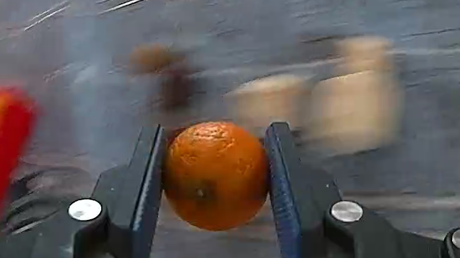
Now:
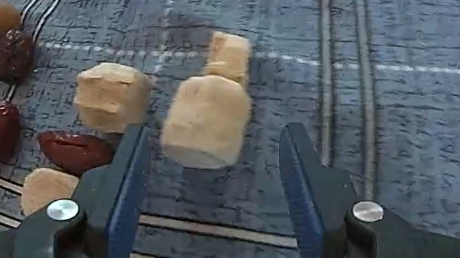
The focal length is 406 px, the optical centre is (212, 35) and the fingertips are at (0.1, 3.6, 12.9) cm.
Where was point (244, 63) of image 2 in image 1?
[370, 62]
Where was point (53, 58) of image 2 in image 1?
[208, 84]
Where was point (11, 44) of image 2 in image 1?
[170, 78]
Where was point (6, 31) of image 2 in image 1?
[159, 68]
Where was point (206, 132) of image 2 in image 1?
[350, 119]
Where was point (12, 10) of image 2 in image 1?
[160, 49]
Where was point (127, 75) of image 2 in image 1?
[275, 87]
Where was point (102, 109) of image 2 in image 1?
[262, 118]
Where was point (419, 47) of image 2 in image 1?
out of view
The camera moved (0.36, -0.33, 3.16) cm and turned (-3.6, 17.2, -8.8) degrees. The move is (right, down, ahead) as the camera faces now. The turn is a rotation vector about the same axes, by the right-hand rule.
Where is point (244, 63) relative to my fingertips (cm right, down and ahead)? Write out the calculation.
In image 1: (370, 62)
Lens distortion: too large to triangulate
Depth ≈ 14.5 cm
Right of the camera = (x - centre x) · depth / focal length = (244 - 212) · 14.5 / 406 = 1.1 cm
Down from the camera = (y - centre y) · depth / focal length = (63 - 35) · 14.5 / 406 = 1.0 cm
From the fingertips = (right, down, depth) - fingertips = (1.1, 1.0, 14.5) - (0.1, 3.6, 12.9) = (1.0, -2.6, 1.6) cm
Between the fingers? no
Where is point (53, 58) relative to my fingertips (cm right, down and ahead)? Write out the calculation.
In image 1: (208, 84)
Lens distortion: too large to triangulate
Depth ≈ 17.9 cm
Right of the camera ≈ -7.4 cm
Down from the camera ≈ 1.1 cm
From the fingertips = (right, down, depth) - fingertips = (-7.4, 1.1, 17.9) - (0.1, 3.6, 12.9) = (-7.5, -2.5, 5.0) cm
Between the fingers? no
